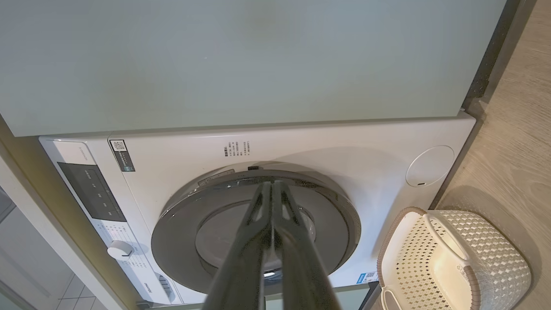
Input: Check: the spot at pixel (395, 142) nearer than 0.2 m to camera?
Options: No | Yes
Output: No
Input: Check: the spot at pixel (213, 154) nearer than 0.22 m to camera?
Options: Yes | No
Output: No
Input: Check: the spot at pixel (372, 233) nearer than 0.3 m to camera?
Options: Yes | No
Output: No
Input: Check: the spot at pixel (77, 27) nearer than 0.2 m to camera?
Options: Yes | No
Output: No
Input: Check: the spot at pixel (441, 224) nearer than 0.9 m to camera?
Options: No | Yes
Output: Yes
